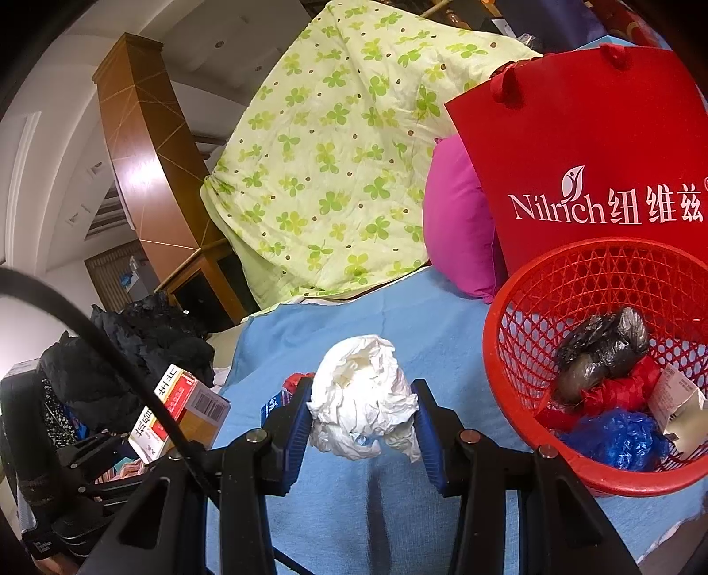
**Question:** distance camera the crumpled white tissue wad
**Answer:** It's 10.3 centimetres away.

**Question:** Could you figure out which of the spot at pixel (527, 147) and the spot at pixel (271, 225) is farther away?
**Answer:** My answer is the spot at pixel (271, 225).

